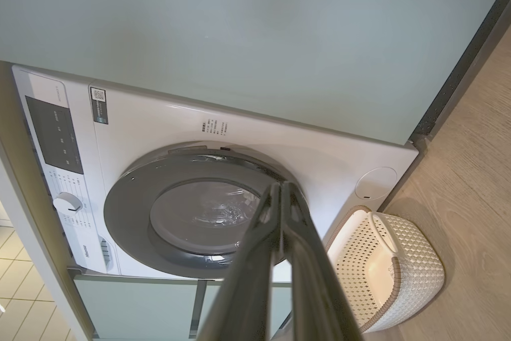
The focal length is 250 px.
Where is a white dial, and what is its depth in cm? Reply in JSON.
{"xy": [67, 203], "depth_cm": 51.9}
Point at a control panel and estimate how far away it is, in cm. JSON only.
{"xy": [55, 134], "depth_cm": 44.2}
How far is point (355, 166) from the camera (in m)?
0.586
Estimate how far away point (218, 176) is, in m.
0.518
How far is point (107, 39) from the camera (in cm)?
36.6
